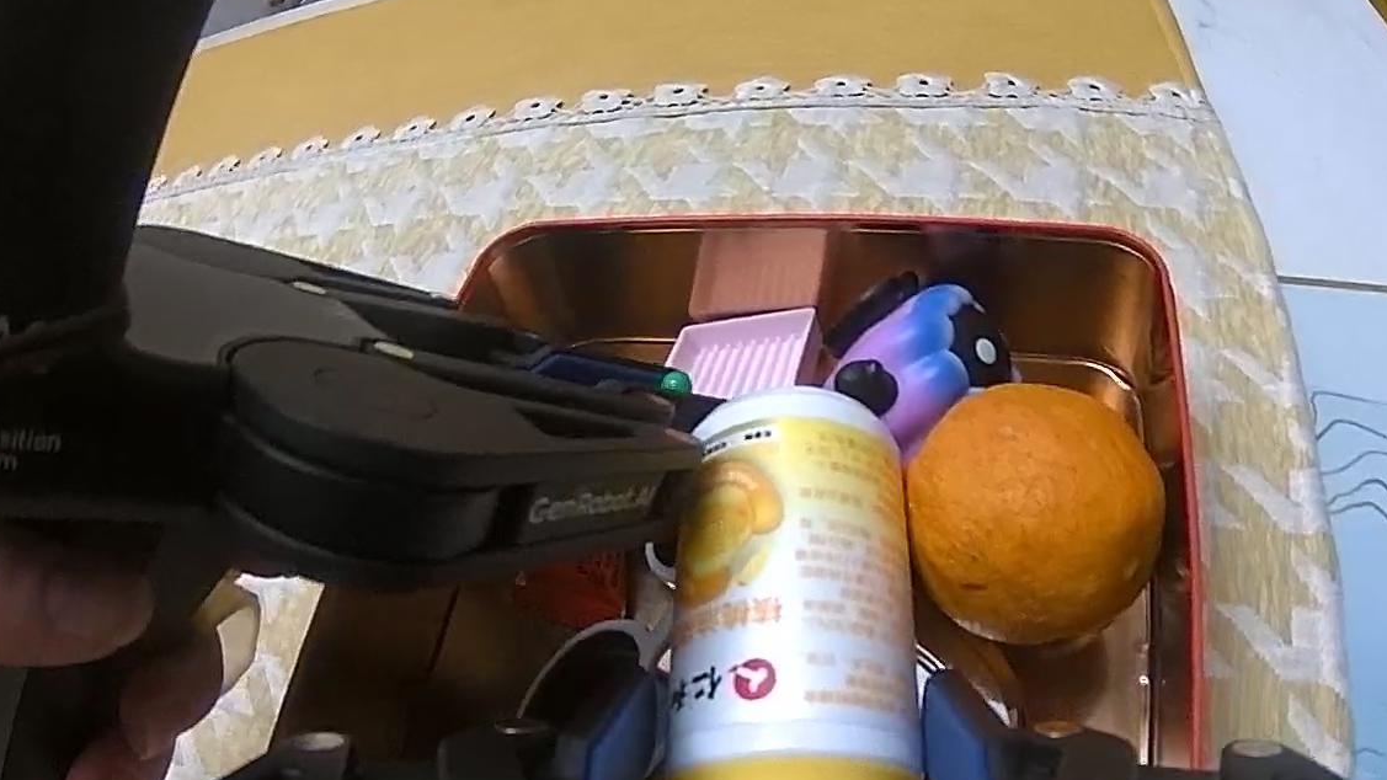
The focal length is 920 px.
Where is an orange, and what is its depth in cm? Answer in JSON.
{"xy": [1033, 493], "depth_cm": 16.4}
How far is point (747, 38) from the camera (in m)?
0.398
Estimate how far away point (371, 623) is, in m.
0.205
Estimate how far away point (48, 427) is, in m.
0.084
